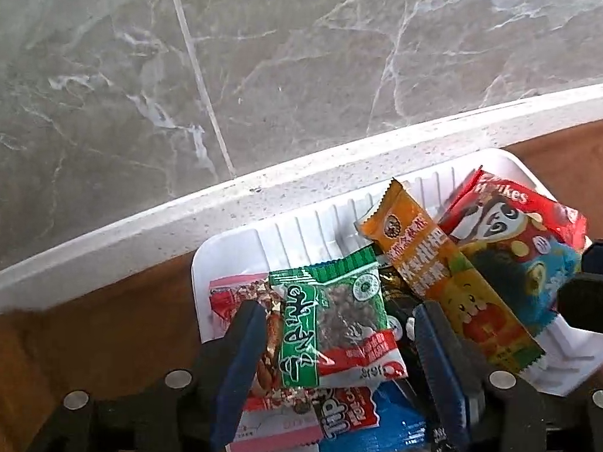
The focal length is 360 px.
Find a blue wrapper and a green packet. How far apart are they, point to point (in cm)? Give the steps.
Blue wrapper: at (400, 430), depth ≈ 16.3 cm
Green packet: at (338, 340), depth ≈ 17.4 cm
Gap across the image ≈ 5.9 cm
Depth gap = 17.4 − 16.3 = 1.1 cm
Total distance = √(gap across the image² + depth gap²) = √(5.9² + 1.1²) = 6.0 cm
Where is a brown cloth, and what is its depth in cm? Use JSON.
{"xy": [110, 324], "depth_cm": 22.7}
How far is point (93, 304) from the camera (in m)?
0.236
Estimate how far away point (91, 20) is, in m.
0.131
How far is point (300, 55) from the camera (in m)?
0.197
